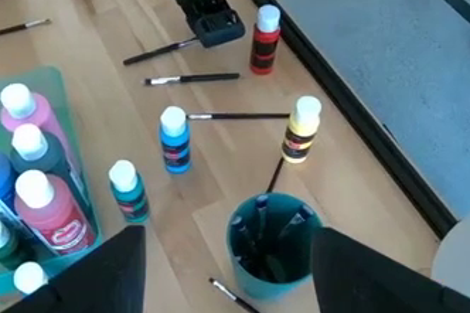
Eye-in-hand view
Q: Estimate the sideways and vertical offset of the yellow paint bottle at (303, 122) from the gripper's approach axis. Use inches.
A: 4.5 in to the right / 2.9 in down
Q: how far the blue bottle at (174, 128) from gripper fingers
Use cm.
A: 39.0 cm
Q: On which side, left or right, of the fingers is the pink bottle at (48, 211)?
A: left
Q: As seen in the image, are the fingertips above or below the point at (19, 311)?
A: above
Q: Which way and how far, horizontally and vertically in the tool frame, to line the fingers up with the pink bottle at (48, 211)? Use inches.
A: 5.2 in to the left / 4.7 in down
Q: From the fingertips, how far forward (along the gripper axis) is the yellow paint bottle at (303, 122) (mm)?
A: 393 mm
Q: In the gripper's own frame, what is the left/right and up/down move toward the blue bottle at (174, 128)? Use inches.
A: 1.1 in to the left / 3.1 in down
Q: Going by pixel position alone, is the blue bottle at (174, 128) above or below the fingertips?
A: above
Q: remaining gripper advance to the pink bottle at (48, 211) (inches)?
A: 10.4 in
